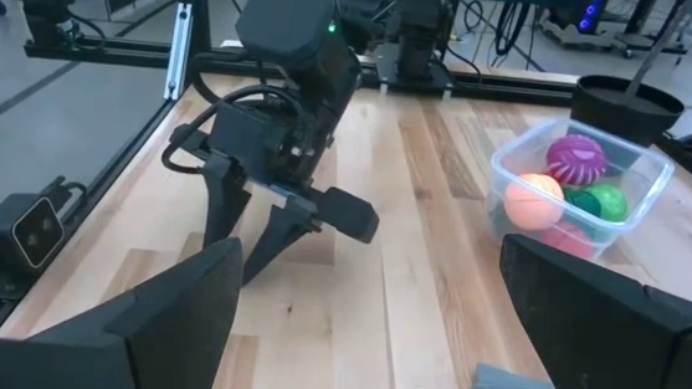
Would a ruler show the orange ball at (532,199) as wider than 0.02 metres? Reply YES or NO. YES
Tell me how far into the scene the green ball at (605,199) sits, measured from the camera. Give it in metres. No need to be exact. around 0.39 metres
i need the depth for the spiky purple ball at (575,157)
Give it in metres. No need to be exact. around 0.41 metres
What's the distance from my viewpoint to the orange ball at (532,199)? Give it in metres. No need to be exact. around 0.34 metres
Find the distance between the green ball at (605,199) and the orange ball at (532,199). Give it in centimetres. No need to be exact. around 12 centimetres
